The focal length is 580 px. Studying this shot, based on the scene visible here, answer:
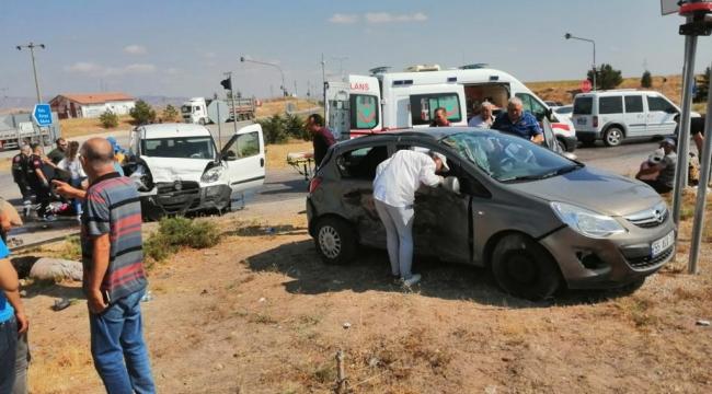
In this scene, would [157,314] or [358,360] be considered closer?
[358,360]

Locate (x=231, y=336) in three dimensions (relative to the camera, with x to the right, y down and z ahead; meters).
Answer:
(-1.09, 1.23, 5.08)

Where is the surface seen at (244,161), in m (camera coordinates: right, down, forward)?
(-2.31, -0.74, 12.02)

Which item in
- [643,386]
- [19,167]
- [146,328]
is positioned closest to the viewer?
[643,386]

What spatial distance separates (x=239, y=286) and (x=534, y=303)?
3.24 meters

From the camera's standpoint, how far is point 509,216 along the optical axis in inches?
198

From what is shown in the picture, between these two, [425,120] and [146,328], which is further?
[425,120]

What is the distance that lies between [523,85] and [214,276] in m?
10.9

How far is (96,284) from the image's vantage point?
3.33 meters

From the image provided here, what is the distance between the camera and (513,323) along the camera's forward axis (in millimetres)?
4535

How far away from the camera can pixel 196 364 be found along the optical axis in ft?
15.3

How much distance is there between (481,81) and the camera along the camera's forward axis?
14484 millimetres

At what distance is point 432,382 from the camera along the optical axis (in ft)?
12.5

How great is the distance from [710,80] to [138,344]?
15.6 feet

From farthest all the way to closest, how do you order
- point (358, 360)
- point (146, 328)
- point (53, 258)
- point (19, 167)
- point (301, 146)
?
point (301, 146) > point (19, 167) > point (53, 258) > point (146, 328) > point (358, 360)

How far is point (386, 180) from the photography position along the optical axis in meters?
5.48

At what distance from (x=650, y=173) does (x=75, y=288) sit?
864cm

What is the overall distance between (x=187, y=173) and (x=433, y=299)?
742 centimetres

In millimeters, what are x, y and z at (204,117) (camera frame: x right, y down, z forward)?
(-14480, -7580, 55156)

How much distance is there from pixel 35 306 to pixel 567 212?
5.73 meters

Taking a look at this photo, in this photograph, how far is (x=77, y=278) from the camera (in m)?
7.34

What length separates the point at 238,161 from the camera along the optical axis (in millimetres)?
11945
